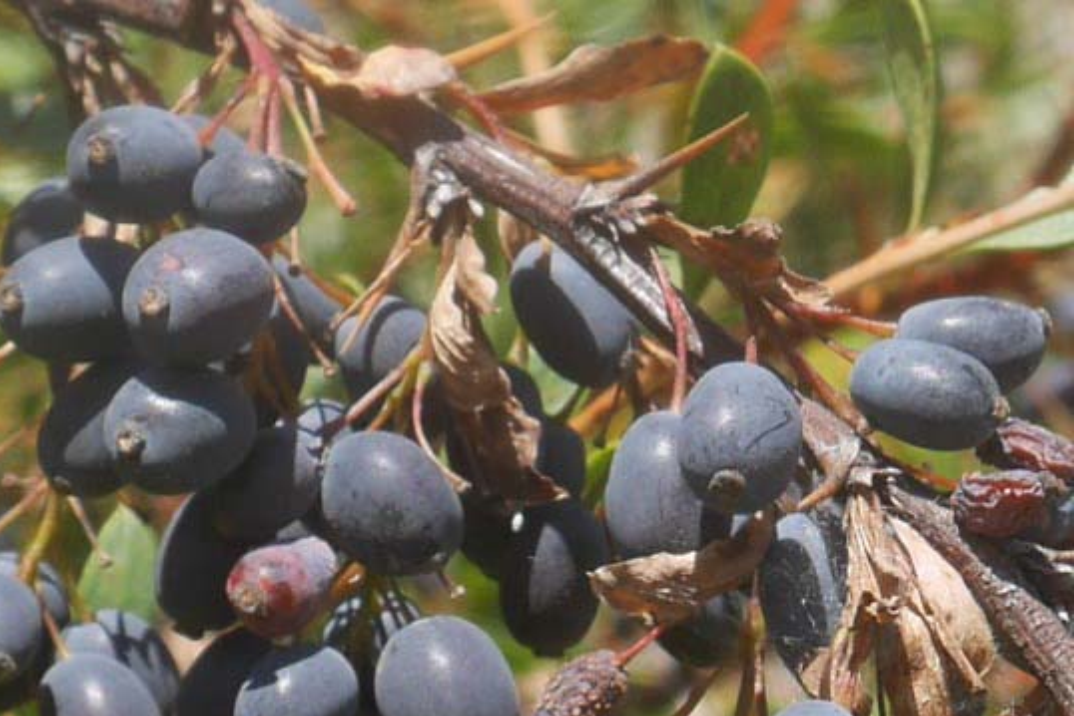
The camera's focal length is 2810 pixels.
From the viewpoint of this photo, the brown withered leaf at pixel (933, 663) is 13.6 cm away.
The vector from the stem at pixel (40, 539) to the green leaf at pixel (731, 156) has a length of 4.9 cm.
Going straight from the brown withered leaf at pixel (933, 663) to the berry at pixel (450, 705) covers 2.4 cm.
From the lens, the berry at pixel (450, 705) is about 14.3 cm away.
The distance between the lens and the dried seed pod at pixel (573, 707) is 14.2 cm.
In the real scene, the spot at (264, 176) and the dried seed pod at pixel (573, 707) are separated by 3.2 cm, point to point.
How much farther the stem at pixel (40, 539) is than the spot at (927, 401) from the camera: 2.5 cm.
The spot at (927, 401) and the spot at (512, 176) sit about 2.7 cm from each other.
